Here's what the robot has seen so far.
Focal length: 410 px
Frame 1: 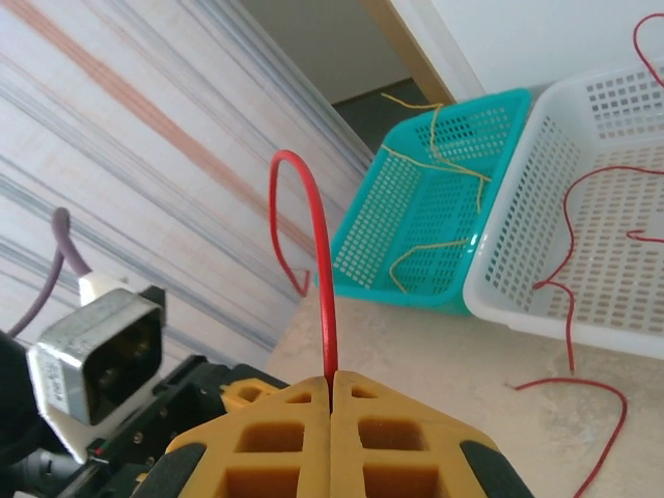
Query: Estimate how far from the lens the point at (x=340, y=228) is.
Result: ~67.2 cm
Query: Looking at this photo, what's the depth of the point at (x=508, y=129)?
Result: ~62.0 cm
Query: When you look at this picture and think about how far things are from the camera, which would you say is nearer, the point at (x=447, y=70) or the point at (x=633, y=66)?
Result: The point at (x=633, y=66)
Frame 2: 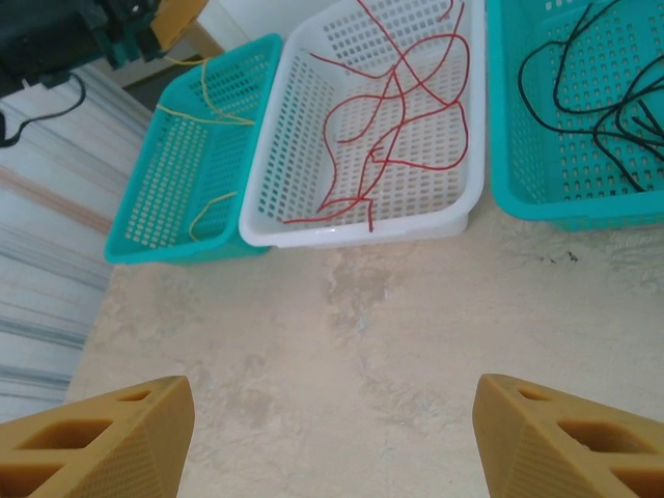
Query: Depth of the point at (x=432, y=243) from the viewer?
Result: ~44.6 cm
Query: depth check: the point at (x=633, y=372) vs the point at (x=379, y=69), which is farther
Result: The point at (x=379, y=69)
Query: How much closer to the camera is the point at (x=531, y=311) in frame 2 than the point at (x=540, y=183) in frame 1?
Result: 13.9 cm
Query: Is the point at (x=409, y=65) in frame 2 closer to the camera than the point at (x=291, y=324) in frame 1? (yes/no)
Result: Yes
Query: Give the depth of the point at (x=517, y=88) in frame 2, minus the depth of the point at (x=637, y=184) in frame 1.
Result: -9.3 cm
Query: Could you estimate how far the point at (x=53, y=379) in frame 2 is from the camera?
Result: ~72.7 cm
